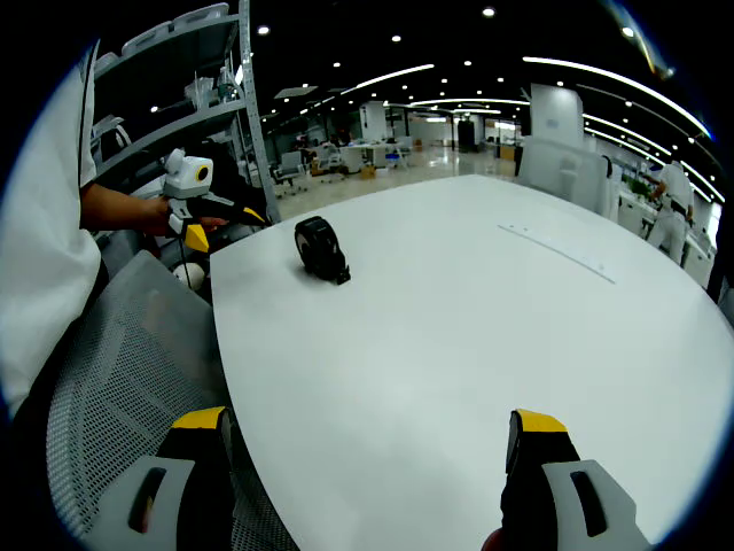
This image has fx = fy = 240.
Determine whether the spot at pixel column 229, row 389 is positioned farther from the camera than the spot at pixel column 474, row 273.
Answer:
No
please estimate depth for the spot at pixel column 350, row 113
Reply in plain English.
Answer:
The spot at pixel column 350, row 113 sits about 494.0 cm away.
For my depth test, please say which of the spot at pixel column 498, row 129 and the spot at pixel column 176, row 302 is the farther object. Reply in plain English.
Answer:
I think the spot at pixel column 498, row 129.
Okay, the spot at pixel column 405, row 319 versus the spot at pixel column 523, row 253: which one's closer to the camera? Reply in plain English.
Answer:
The nearer one is the spot at pixel column 405, row 319.
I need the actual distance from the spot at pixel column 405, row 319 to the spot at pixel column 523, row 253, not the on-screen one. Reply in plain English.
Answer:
My estimate is 25.2 cm.
